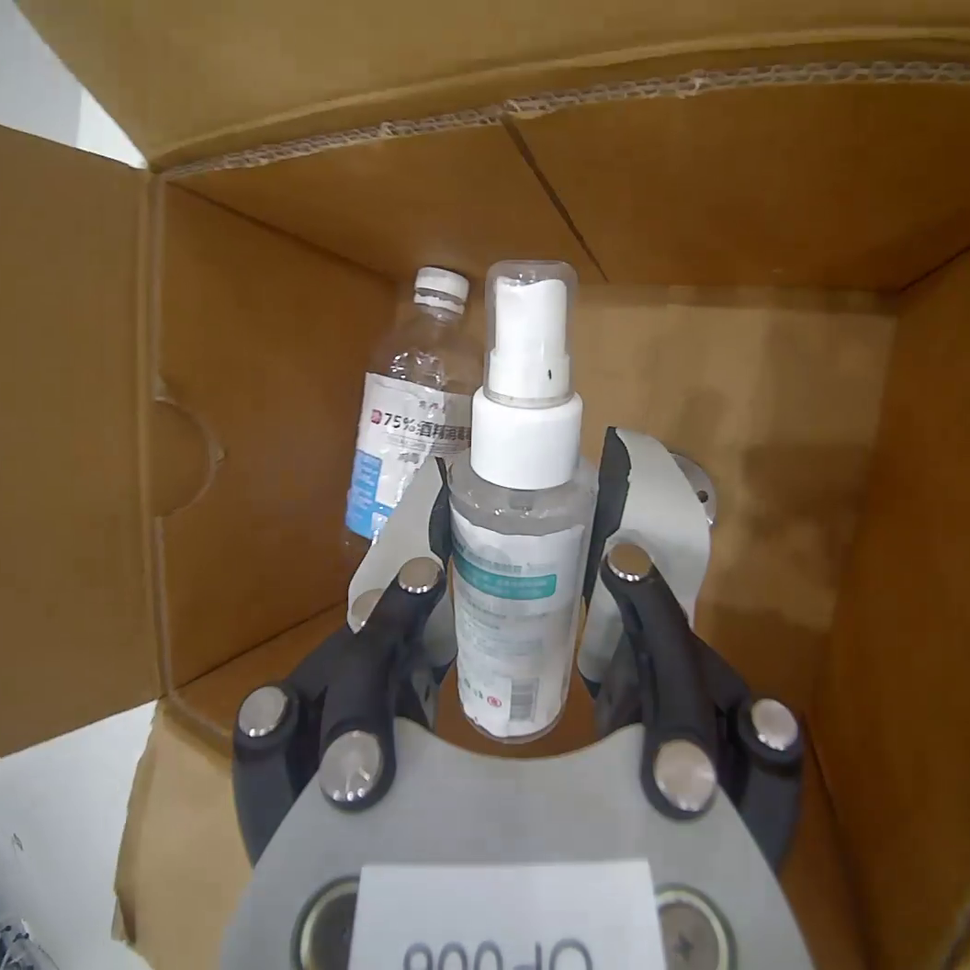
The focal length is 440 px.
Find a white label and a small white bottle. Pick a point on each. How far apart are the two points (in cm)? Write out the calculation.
White label: pixel (583, 914), depth ≈ 4.5 cm
Small white bottle: pixel (526, 490), depth ≈ 10.1 cm
Difference across the image ≈ 4.4 cm
Depth difference = 10.1 − 4.5 = 5.6 cm
Total distance = √(difference across the image² + depth difference²) = √(4.4² + 5.6²) = 7.1 cm
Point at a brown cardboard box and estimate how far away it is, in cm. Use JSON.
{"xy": [849, 237], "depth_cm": 14.9}
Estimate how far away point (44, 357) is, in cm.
14.5
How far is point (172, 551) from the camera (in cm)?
19.3
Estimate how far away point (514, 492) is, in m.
0.101
